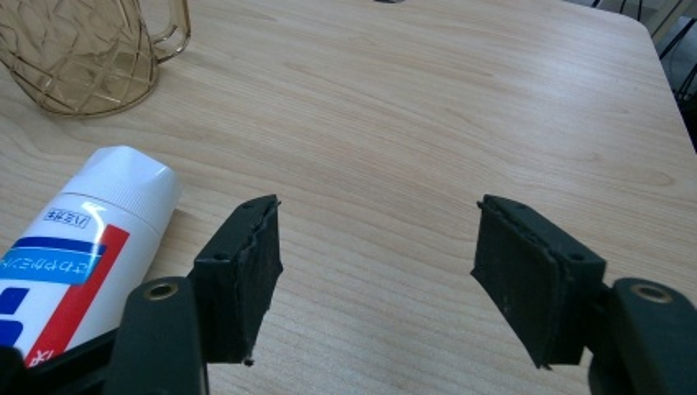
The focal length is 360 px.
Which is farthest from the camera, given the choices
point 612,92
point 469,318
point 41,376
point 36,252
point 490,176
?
point 612,92

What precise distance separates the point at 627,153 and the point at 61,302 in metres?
0.29

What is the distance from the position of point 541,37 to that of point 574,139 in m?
0.14

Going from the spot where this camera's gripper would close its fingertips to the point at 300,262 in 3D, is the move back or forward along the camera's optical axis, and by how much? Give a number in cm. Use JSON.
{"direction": "forward", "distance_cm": 4.4}

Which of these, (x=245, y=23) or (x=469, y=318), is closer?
(x=469, y=318)

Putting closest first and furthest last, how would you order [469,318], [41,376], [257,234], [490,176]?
[41,376] → [257,234] → [469,318] → [490,176]

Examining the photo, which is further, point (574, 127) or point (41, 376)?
point (574, 127)

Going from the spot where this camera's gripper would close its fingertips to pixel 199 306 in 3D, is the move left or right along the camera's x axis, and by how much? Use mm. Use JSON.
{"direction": "left", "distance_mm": 37}

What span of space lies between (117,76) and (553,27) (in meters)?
0.35

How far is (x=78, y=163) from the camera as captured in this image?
0.18 metres

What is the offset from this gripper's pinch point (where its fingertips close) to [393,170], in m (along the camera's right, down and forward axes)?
(0.016, -0.021, 0.083)

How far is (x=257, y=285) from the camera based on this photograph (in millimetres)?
79

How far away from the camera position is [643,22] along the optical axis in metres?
1.08

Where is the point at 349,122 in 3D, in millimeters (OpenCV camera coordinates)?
(1, -45, 217)

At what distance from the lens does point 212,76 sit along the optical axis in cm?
23.4

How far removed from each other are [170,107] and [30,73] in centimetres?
6.4

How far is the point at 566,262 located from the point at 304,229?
11.8 cm

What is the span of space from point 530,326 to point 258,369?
3.73 inches

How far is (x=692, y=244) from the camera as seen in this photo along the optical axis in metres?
0.18

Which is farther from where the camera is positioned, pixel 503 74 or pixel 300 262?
pixel 503 74

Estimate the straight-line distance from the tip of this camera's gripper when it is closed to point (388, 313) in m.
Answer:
0.05

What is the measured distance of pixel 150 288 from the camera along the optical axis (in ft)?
0.21

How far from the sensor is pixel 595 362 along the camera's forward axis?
0.214 ft

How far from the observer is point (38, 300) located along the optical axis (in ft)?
0.34

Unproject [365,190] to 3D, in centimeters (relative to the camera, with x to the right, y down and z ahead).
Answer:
(0.9, -0.4, 18.5)

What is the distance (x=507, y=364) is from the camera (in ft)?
0.45

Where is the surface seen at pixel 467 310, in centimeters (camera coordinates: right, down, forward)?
(5.0, 4.7, 14.9)
